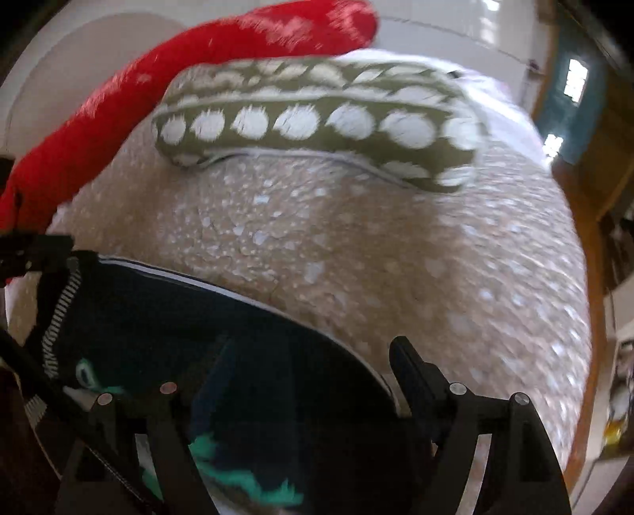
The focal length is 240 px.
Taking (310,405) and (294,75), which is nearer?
(310,405)

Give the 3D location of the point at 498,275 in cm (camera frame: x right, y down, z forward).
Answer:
(16.0, 0.2, 16.5)

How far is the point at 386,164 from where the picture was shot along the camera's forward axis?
0.662 feet

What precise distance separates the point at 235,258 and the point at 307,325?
84 millimetres

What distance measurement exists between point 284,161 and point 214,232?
0.381 feet

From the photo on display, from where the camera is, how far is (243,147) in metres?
0.237

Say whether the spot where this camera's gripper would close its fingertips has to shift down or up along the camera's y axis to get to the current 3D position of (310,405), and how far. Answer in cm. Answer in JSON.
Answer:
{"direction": "down", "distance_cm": 4.0}

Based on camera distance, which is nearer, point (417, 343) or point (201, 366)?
point (201, 366)

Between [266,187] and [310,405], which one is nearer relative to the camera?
[310,405]

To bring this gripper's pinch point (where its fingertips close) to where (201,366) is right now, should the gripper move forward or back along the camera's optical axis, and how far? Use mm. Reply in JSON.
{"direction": "back", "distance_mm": 41}

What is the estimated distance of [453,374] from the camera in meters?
0.132

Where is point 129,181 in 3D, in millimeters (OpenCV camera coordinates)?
(-306, -153, 303)

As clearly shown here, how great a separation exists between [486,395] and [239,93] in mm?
342

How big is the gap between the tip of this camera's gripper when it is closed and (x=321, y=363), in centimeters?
2.3

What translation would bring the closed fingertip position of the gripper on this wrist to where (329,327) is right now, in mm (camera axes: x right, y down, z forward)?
(10, 1, 34)

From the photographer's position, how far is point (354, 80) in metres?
0.200

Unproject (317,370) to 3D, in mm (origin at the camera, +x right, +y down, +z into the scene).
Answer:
(3, 59, 140)

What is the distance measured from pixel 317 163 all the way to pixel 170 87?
41.8 cm

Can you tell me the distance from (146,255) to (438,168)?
29.3cm

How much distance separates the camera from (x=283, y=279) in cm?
18.5

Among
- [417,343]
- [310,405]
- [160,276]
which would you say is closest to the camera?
[310,405]

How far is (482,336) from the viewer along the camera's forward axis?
0.142m

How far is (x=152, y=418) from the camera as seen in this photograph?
0.056m

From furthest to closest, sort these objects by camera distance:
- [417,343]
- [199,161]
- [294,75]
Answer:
1. [199,161]
2. [294,75]
3. [417,343]

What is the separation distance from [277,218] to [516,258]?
232 mm

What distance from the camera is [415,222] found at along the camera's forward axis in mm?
202

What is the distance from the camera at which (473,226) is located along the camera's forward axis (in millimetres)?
195
